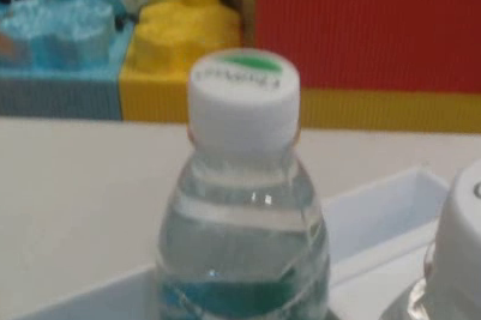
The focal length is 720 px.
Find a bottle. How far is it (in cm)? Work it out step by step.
Location: (244, 260)
Edges: (158, 240), (326, 234)
Apparent size = sqrt((326 - 158)^2 + (240 - 234)^2) = 168 px
True size: about 5.5 cm
Depth = focal length * true size / apparent size = 720 * 5.5 / 168 = 23.6 cm
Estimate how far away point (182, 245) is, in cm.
22.6
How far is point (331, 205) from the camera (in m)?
0.352
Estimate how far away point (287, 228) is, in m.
0.226
